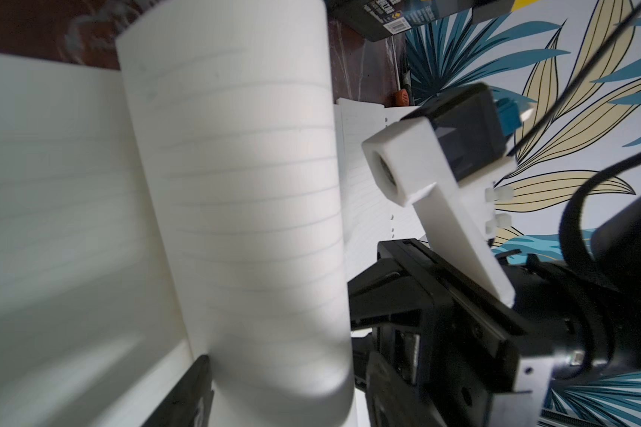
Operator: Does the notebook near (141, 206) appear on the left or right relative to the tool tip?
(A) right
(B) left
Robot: B
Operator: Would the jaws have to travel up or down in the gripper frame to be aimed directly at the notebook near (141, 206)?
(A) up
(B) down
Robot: A
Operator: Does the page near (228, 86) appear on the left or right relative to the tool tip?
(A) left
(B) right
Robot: A
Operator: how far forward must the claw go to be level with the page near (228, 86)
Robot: 0.4 in
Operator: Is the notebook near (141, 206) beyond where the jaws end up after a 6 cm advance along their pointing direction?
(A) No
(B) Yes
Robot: A
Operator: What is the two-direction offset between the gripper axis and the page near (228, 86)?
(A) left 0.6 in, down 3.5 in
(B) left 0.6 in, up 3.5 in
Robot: B
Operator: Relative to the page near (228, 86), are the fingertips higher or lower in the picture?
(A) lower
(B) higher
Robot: A
